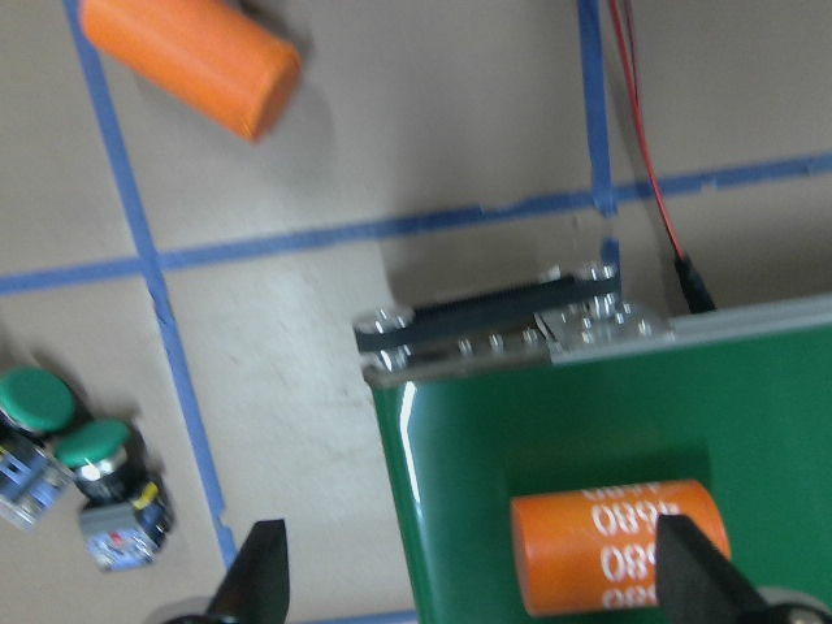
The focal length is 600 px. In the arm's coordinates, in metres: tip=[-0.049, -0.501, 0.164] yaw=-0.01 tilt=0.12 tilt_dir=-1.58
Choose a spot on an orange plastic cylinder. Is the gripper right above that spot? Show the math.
Orange plastic cylinder: at (585, 545)
Going straight down, the gripper lands at: (449, 393)
Error right in the image ≈ 0.053 m
Error up in the image ≈ -0.053 m
Image right, in the arm's axes = (cos(yaw), sin(yaw)) = (cos(-0.01), sin(-0.01)) = (1.000, -0.010)
Image up, in the arm's axes = (-sin(yaw), cos(yaw)) = (0.010, 1.000)
Move = error right × image right + error up × image up = 0.053 × (1.000, -0.010) + (-0.053) × (0.010, 1.000) = (0.052, -0.054) m
Goal = tip + move = (-0.049, -0.501) + (0.052, -0.054) = (0.003, -0.555) m
Length of the move = √(0.052² + (-0.054)²) = 0.075 m
Lined up (within 0.02 m)? 0.075 ≥ 0.02, so no
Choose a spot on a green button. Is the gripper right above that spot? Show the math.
Green button: at (35, 399)
Going straight down, the gripper lands at: (449, 393)
Error right in the image ≈ -0.215 m
Error up in the image ≈ -0.020 m
Image right, in the arm's axes = (cos(yaw), sin(yaw)) = (cos(-0.01), sin(-0.01)) = (1.000, -0.010)
Image up, in the arm's axes = (-sin(yaw), cos(yaw)) = (0.010, 1.000)
Move = error right × image right + error up × image up = -0.215 × (1.000, -0.010) + (-0.020) × (0.010, 1.000) = (-0.215, -0.018) m
Goal = tip + move = (-0.049, -0.501) + (-0.215, -0.018) = (-0.264, -0.519) m
Length of the move = √((-0.215)² + (-0.018)²) = 0.216 m
Lined up (within 0.02 m)? 0.216 ≥ 0.02, so no
